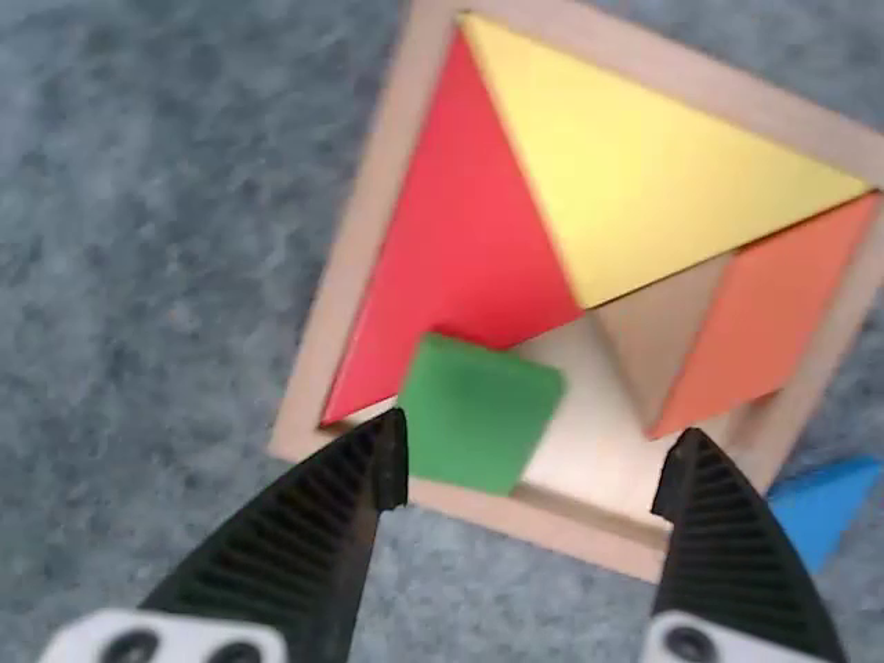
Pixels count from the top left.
Operator: If the red triangle seen at x=467, y=270 shifted slightly right in the frame, would the horizontal distance between the red triangle seen at x=467, y=270 and the light blue triangle seen at x=815, y=504 shrink?
Robot: yes
Operator: Which side of the yellow triangle seen at x=649, y=187 do I nudge, right or left, so it ends up farther from the middle of the image?
Robot: left
Operator: If the green square and the yellow triangle seen at x=649, y=187 were swept rightward together in the camera's view, which of the yellow triangle seen at x=649, y=187 or the green square would be at the back, liable to be bumped from behind?
Robot: the green square
Operator: If the left and right halves of the photo were swapped, would the light blue triangle seen at x=815, y=504 end up in the right half?
Robot: no
